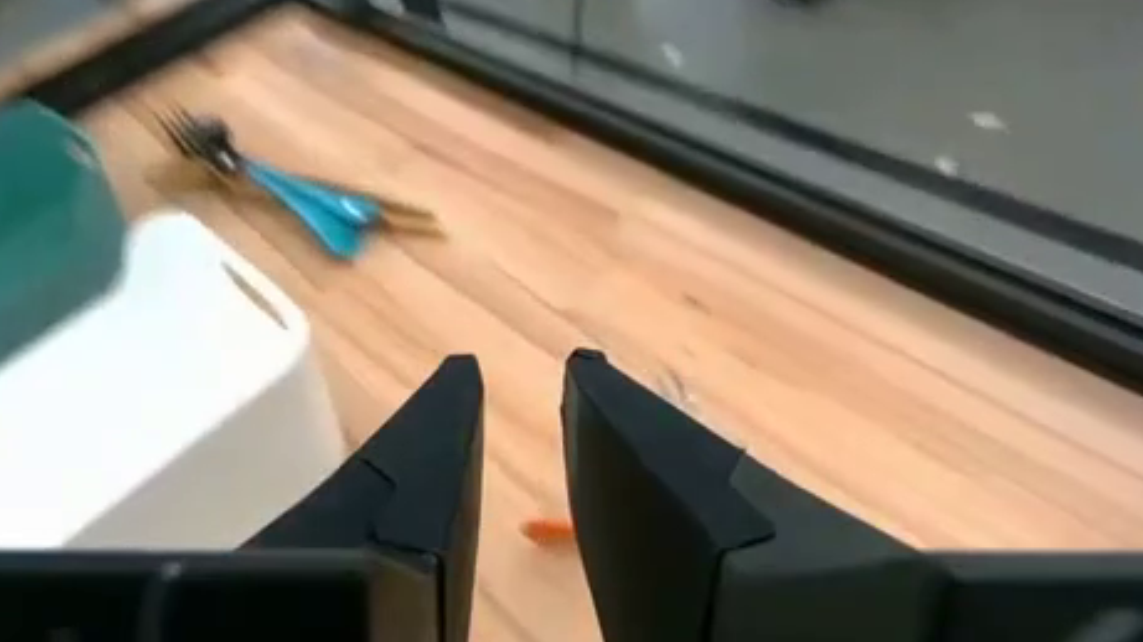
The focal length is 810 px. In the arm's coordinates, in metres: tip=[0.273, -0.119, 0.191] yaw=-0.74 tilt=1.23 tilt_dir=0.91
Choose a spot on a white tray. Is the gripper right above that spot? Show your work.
White tray: at (38, 412)
Going straight down, the gripper lands: below the picture
Offset right in the picture ≈ -0.242 m
Offset up in the picture ≈ 0.155 m
Picture right, in the arm's axes = (cos(yaw), sin(yaw)) = (cos(-0.74), sin(-0.74)) = (0.738, -0.674)
Picture up, in the arm's axes = (-sin(yaw), cos(yaw)) = (0.674, 0.738)
Move = offset right × picture right + offset up × picture up = -0.242 × (0.738, -0.674) + 0.155 × (0.674, 0.738) = (-0.074, 0.277) m
New position = tip + move = (0.273, -0.119) + (-0.074, 0.277) = (0.199, 0.158) m
Length of the move = √((-0.074)² + 0.277²) = 0.287 m
Lined up (within 0.02 m)? 0.287 ≥ 0.02, so no
